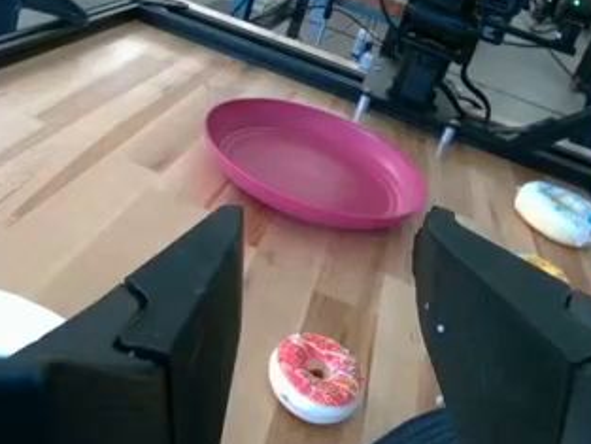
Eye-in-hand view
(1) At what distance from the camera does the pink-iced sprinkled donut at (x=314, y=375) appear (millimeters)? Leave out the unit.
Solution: 311
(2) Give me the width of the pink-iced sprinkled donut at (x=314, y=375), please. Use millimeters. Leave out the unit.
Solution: 49
